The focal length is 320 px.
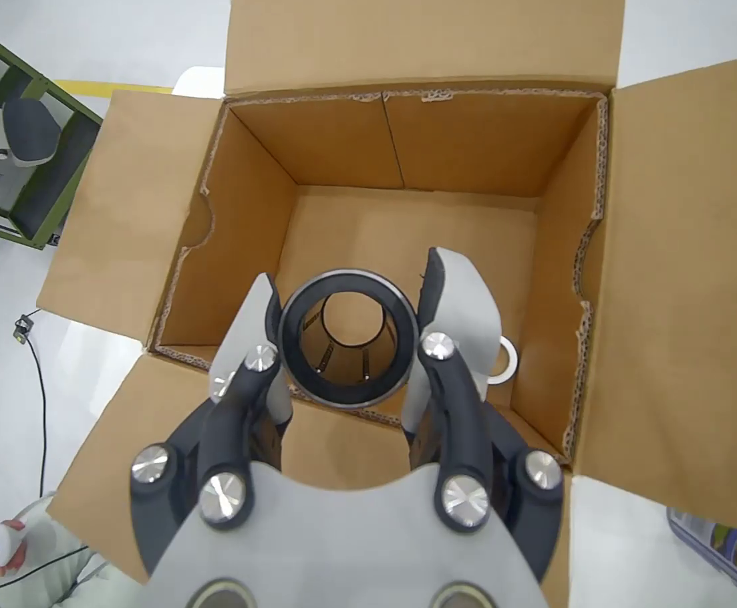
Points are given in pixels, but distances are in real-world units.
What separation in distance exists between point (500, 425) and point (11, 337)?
2.095 m

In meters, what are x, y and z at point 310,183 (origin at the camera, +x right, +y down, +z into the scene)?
(-0.078, -0.158, 0.398)

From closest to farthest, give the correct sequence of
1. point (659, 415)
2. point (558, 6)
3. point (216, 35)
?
point (659, 415), point (558, 6), point (216, 35)

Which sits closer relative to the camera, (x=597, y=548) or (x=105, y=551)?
(x=105, y=551)

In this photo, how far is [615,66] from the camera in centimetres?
17.7

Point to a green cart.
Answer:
(3, 168)

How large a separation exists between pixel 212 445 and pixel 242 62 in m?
0.315

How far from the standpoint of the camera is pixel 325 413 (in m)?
0.214

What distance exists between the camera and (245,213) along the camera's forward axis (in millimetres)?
323

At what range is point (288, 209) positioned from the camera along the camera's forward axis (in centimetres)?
39.4

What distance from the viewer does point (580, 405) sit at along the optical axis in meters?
0.175

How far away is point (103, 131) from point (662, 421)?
470 millimetres

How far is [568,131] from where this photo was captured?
0.731 feet

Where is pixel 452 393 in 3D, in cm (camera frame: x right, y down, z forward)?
(2.0, 2.2, 8.1)

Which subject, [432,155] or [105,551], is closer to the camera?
[105,551]

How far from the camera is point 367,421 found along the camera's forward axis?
0.688ft

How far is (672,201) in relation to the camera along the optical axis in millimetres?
157

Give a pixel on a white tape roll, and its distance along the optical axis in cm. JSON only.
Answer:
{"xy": [511, 357], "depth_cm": 31.9}

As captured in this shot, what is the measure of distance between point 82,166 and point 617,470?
1.810 metres

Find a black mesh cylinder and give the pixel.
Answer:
[347, 342]
